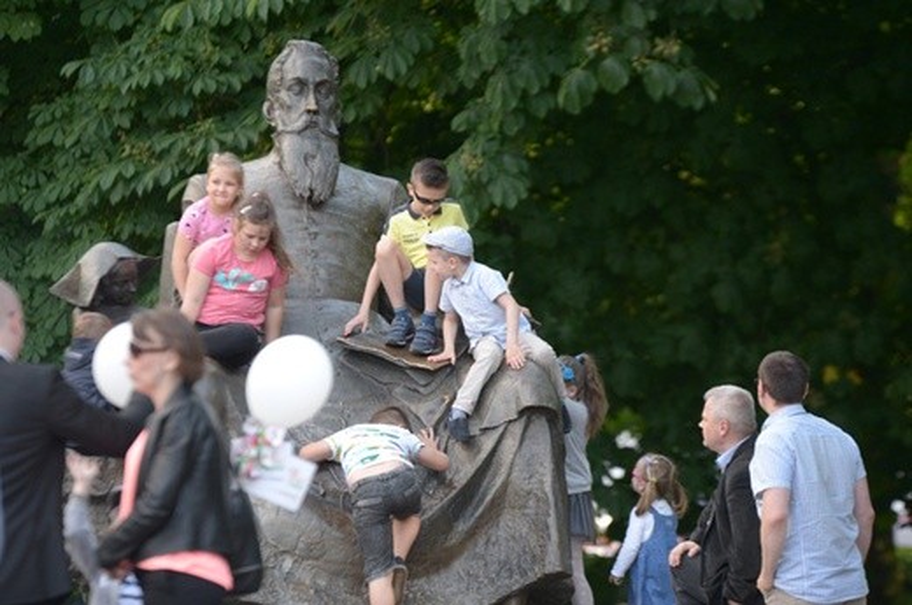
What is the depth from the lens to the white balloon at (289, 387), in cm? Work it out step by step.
Edges: (289, 334), (289, 428)
Actual span across the line of sight ≈ 30.8 cm
Apparent span = 428 − 334 = 94 px
Focal length ≈ 2800 px
Depth = focal length × actual span / apparent span = 2800 × 30.8 / 94 = 917.4 cm
